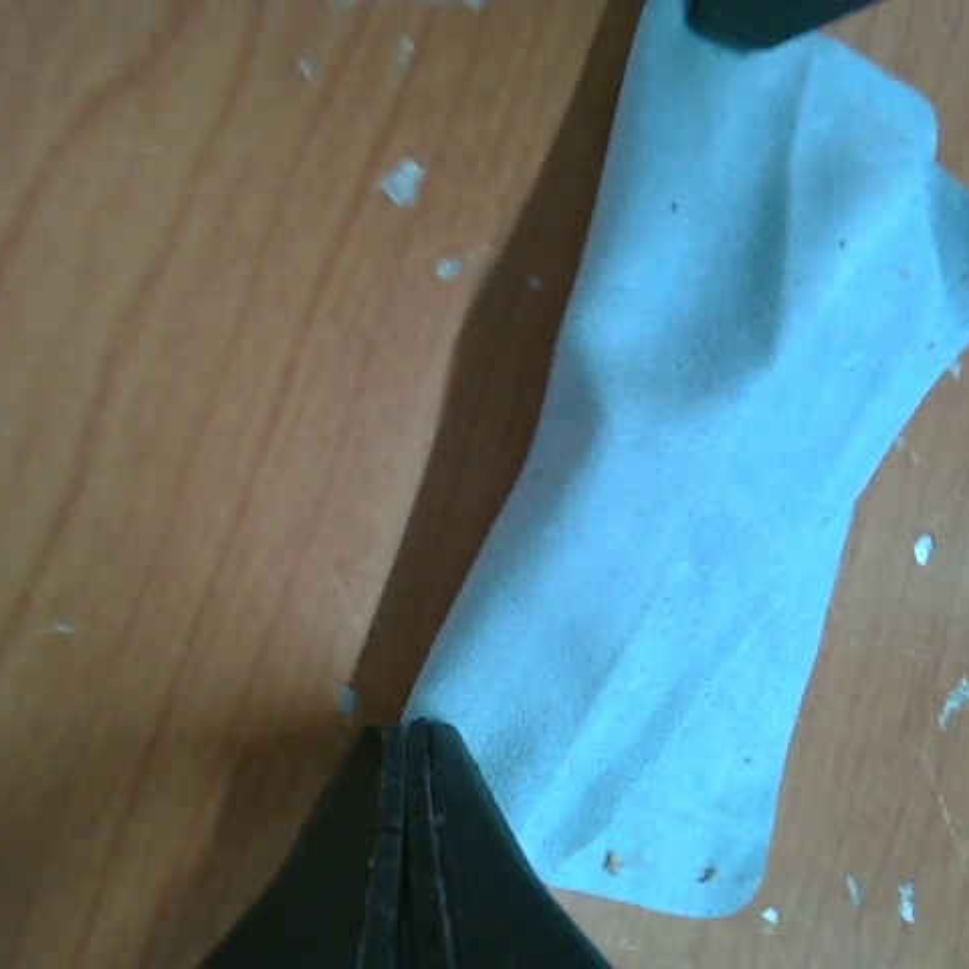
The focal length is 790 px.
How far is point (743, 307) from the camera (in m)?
0.110
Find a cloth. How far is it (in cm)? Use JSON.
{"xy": [790, 273], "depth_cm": 11.2}
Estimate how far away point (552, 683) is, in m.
0.102
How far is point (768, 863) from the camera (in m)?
0.118
